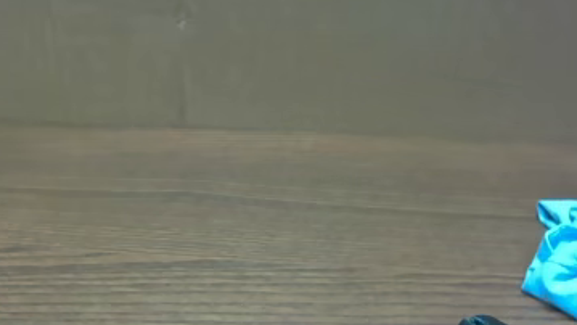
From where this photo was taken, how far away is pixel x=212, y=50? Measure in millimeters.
591 millimeters

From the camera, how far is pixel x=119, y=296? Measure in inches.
14.4 inches

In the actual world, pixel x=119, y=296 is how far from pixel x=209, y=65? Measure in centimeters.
31.7 centimeters

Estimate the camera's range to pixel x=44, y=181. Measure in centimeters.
50.5 centimeters

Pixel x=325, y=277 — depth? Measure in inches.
15.9 inches

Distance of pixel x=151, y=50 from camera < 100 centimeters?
yes

